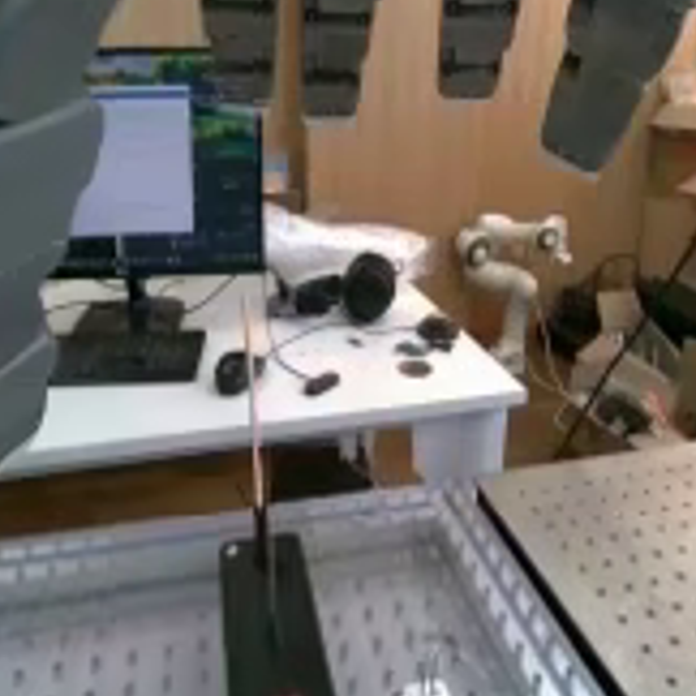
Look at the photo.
Operator: I need to know which of the point at <204, 298> and the point at <573, 569> is farther from the camera.
Robot: the point at <204, 298>
Operator: Which has the larger depth value, the point at <259, 530> or the point at <238, 423>?
Robot: the point at <238, 423>
Operator: In three-dimensional space, how far apart are the point at <238, 423> and the point at <457, 573>, in centimeters?
Robot: 43.1 centimetres
Operator: Looking at this photo, what's the depth of the point at <169, 560>, in centimeters?
Robot: 50.1 centimetres
Operator: Estimate the camera's range to the point at <174, 259>. I need it in centimeters.
Robot: 111.2 centimetres
